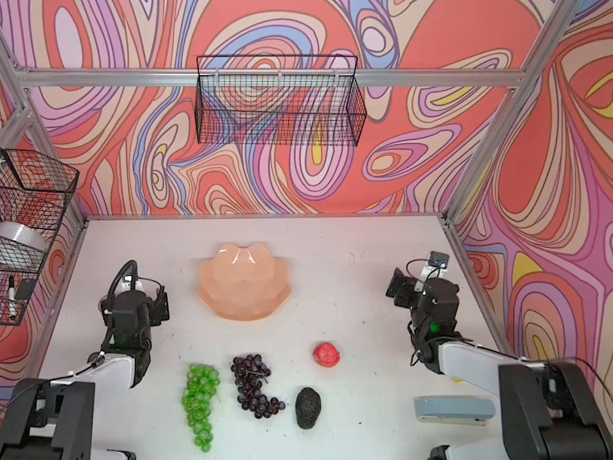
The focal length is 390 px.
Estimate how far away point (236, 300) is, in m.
1.05
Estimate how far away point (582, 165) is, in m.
0.79
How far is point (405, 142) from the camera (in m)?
1.09
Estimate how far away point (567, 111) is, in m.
0.82
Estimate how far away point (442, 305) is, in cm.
69.6
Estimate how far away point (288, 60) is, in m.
0.92
